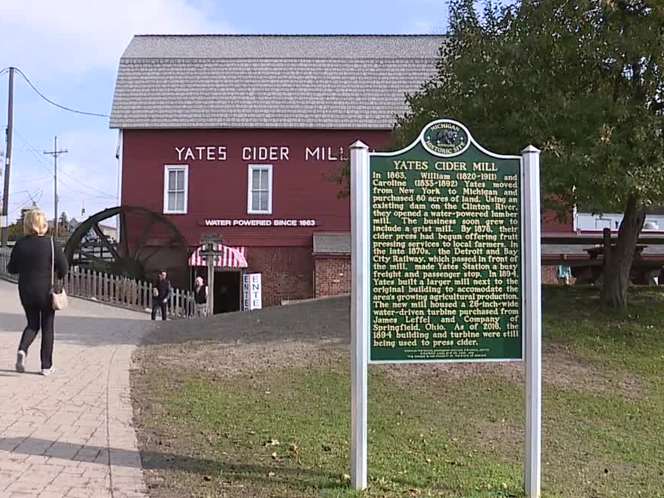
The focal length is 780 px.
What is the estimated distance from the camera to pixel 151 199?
965 inches

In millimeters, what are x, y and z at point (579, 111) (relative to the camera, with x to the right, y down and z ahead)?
(3183, -1766, 10178)

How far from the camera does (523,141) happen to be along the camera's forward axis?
10739 millimetres

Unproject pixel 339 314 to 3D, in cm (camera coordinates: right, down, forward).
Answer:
(12, 106, 1263)

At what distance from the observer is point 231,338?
36.2 ft

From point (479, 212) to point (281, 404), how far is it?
9.97 ft

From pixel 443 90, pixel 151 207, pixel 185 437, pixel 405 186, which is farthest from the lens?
pixel 151 207

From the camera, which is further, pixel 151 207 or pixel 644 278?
pixel 151 207

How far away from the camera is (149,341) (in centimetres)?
1132

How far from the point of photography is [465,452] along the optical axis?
20.0ft

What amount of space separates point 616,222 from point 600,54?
16941 mm

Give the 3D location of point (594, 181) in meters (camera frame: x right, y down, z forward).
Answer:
(3.27, -0.84, 9.87)

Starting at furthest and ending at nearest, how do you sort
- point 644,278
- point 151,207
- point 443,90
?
1. point 151,207
2. point 644,278
3. point 443,90

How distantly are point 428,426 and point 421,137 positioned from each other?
9.06 ft

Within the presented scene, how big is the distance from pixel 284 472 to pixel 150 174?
20273mm

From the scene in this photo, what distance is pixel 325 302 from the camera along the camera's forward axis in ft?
48.1

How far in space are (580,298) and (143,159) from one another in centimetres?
1562

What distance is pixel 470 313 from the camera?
533 centimetres

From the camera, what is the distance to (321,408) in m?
7.27

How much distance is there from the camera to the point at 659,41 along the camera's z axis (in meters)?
9.96

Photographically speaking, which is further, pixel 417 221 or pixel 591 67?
pixel 591 67

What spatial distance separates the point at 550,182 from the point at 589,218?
17799 mm
